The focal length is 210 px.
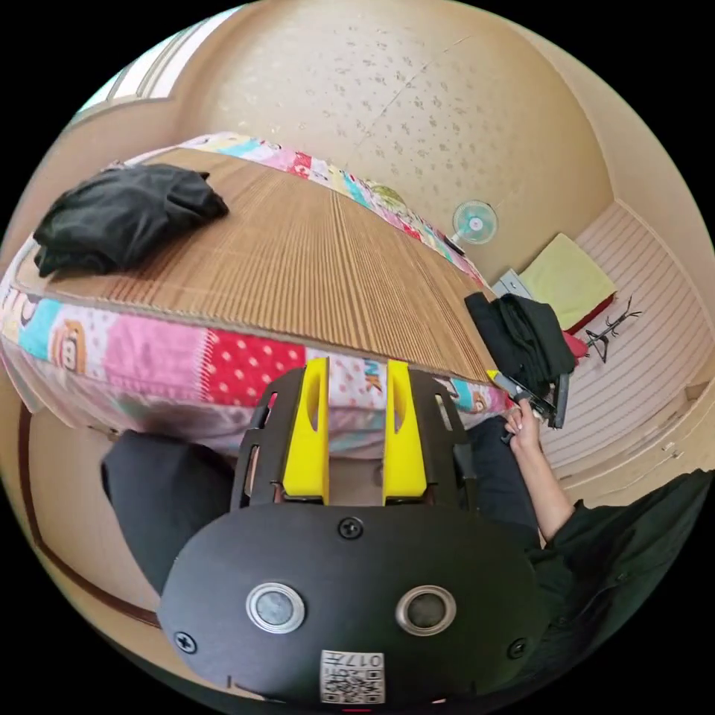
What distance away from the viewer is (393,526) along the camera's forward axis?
0.05 meters

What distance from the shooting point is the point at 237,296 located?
1.094ft

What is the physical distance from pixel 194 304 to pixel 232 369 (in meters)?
0.14

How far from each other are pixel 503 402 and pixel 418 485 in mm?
897

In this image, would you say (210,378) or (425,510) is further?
(210,378)

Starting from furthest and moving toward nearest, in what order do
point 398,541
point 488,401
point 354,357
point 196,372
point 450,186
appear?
point 450,186 → point 488,401 → point 354,357 → point 196,372 → point 398,541

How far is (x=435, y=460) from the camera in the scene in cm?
7.0

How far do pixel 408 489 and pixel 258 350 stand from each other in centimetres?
31.6

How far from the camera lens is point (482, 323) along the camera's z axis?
38.06 inches

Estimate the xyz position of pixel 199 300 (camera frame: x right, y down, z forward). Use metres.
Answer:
(-0.282, -0.112, 0.288)

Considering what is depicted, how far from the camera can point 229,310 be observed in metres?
0.31

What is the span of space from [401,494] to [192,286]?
44.0 cm

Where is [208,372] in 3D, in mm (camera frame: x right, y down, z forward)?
(-229, 10, 264)

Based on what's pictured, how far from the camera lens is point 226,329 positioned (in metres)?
0.29

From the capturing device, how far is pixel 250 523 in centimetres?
4.4

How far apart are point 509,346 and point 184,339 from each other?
1.15 meters

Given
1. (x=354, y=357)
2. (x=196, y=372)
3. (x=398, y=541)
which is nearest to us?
(x=398, y=541)

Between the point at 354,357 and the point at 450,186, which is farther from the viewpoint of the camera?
the point at 450,186

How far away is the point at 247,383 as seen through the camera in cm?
29.5

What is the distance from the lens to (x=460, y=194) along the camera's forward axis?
5.501 feet

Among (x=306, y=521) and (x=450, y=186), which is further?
(x=450, y=186)

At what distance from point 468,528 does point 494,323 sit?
3.700 ft

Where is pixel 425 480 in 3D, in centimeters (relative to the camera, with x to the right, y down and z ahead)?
(2.2, 4.0, 6.4)
